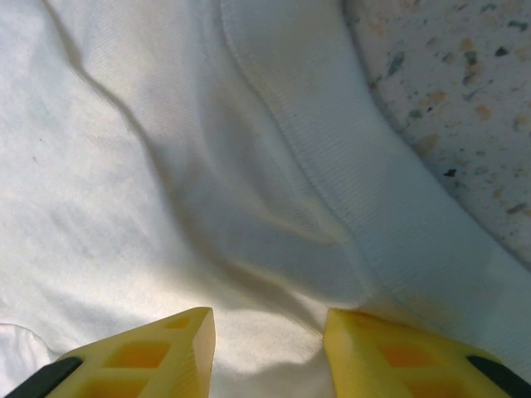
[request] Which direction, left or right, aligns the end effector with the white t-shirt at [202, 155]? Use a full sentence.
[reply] For alignment with the white t-shirt at [202, 155], the direction of travel is left.
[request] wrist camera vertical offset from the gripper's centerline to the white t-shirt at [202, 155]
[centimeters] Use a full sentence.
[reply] The up/down offset of the white t-shirt at [202, 155] from the tool axis, in the gripper's frame, is 4.4 centimeters up.
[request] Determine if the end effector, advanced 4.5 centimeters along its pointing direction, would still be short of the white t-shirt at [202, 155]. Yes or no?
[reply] No
